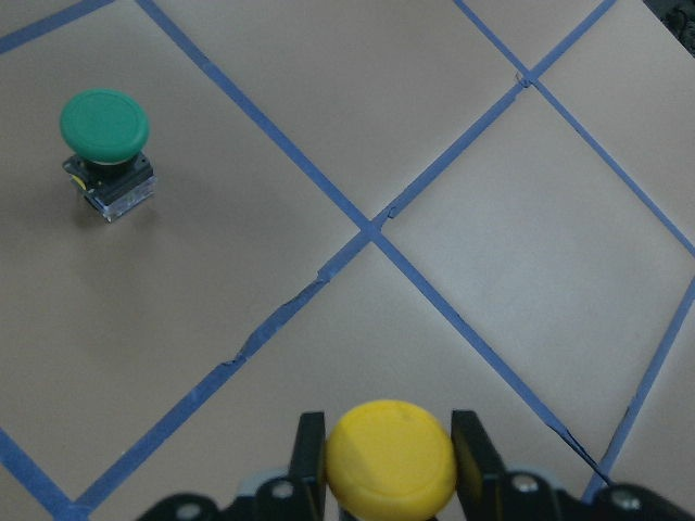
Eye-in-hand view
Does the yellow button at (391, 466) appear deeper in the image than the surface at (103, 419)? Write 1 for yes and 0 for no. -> 0
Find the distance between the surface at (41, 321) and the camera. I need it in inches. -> It's about 10.5 in away.
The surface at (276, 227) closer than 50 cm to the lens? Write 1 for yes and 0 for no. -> 1
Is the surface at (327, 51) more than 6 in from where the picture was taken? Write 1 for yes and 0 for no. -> 1
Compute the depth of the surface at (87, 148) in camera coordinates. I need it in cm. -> That's 22.6 cm.
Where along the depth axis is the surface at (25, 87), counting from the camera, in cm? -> Roughly 29.9 cm.
